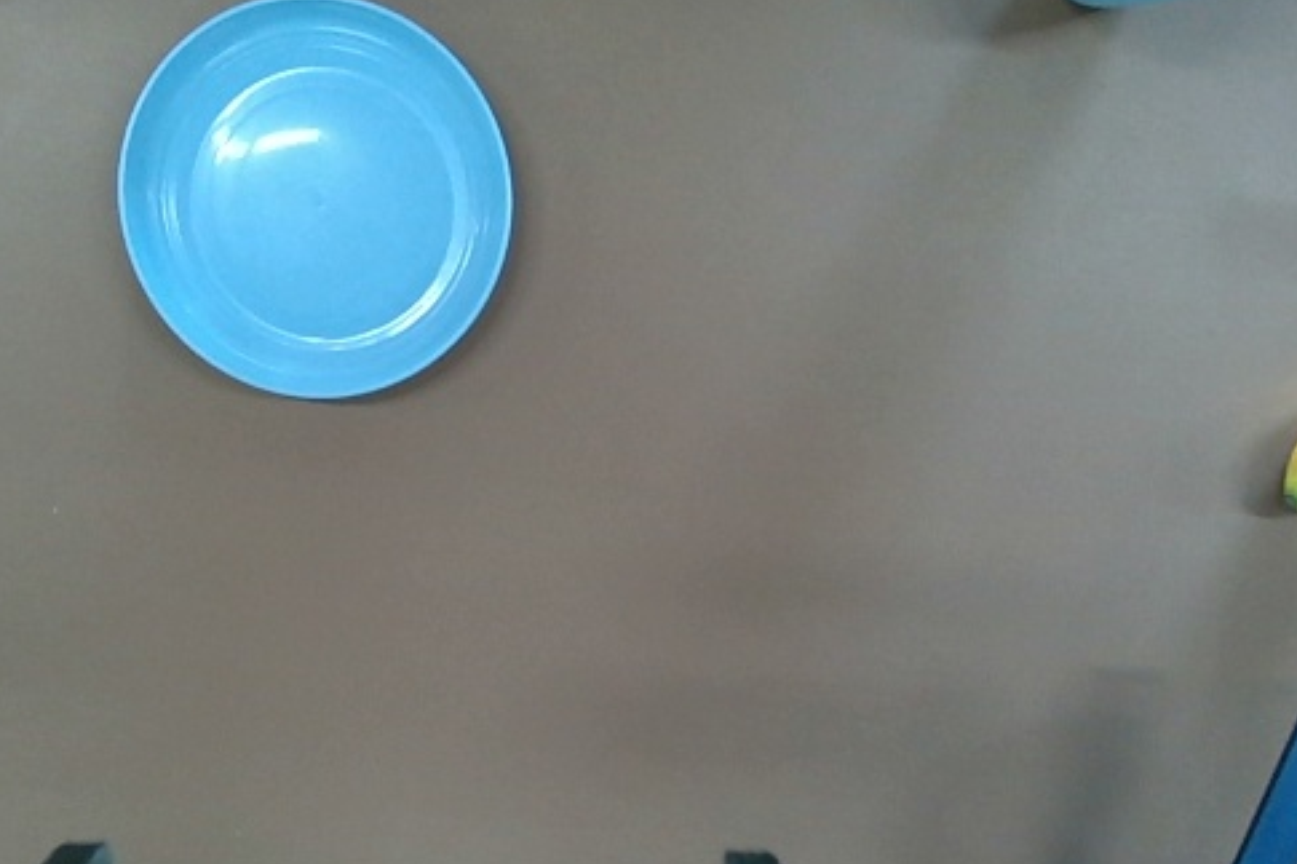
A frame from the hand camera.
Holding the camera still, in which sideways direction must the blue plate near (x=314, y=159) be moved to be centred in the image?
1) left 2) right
2
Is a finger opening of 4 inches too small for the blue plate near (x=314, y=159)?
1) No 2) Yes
2
